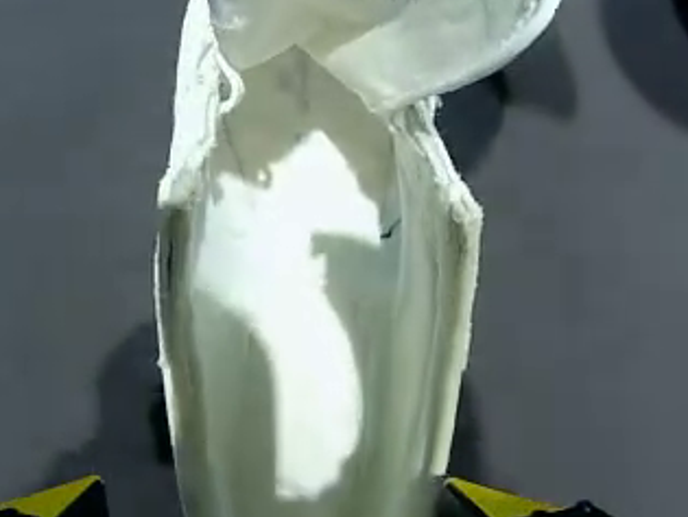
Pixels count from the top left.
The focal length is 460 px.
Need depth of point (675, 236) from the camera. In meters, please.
around 0.247 m

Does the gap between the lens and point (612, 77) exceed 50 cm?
no

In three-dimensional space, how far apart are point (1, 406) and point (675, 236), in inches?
around 15.8 in

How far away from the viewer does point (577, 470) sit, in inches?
around 8.3 in

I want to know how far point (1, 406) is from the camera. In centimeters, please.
around 16.9 cm

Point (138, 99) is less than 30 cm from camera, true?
yes

